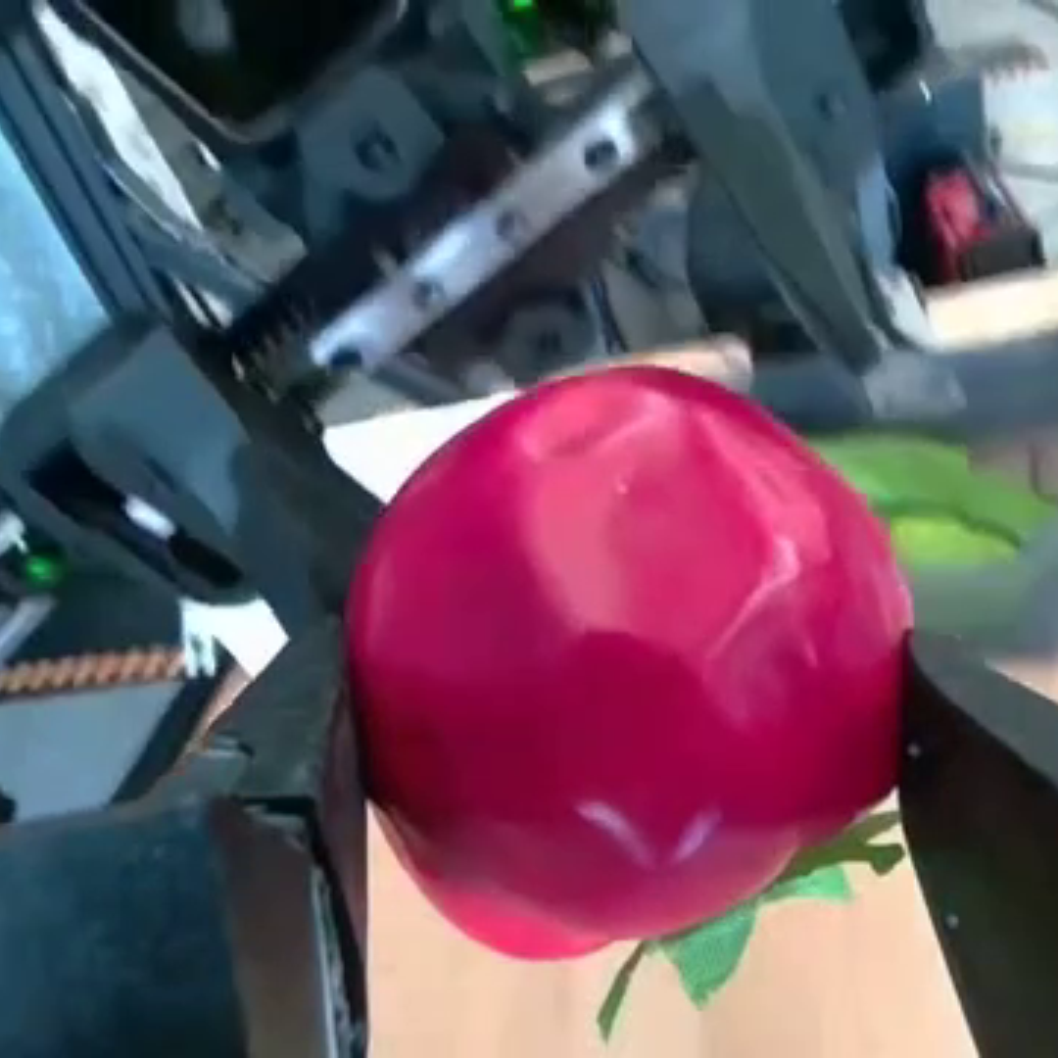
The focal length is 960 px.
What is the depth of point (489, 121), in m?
0.167
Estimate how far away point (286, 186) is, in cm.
17.5
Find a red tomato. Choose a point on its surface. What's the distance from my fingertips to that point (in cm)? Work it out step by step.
Where the fingertips would meet: pixel (675, 689), depth: about 10.9 cm
Red tomato: pixel (633, 603), depth: about 8.6 cm
Forward = object depth - fingertip depth = 8.6 - 10.9 = -2.3 cm
Right of the fingertips: about -0.6 cm
Down from the fingertips: about -1.2 cm
Total distance = sqrt(forward^2 + right^2 + down^2) = sqrt((-2.3)^2 + (-0.6)^2 + (-1.2)^2) = 2.7 cm
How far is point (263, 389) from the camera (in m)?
0.180
